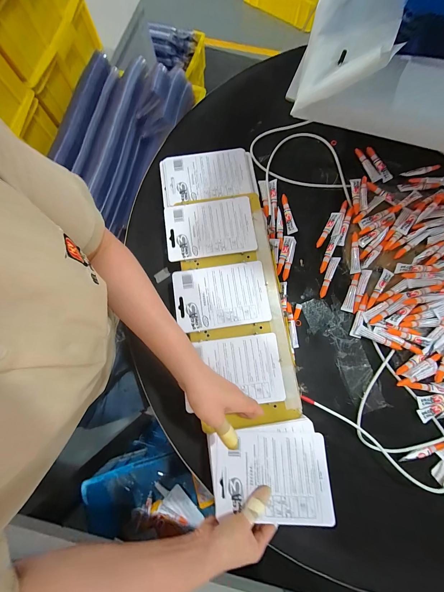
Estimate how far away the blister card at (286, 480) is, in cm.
34.8
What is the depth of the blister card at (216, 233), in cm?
43.3
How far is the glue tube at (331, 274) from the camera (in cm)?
45.4
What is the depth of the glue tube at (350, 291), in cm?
44.6
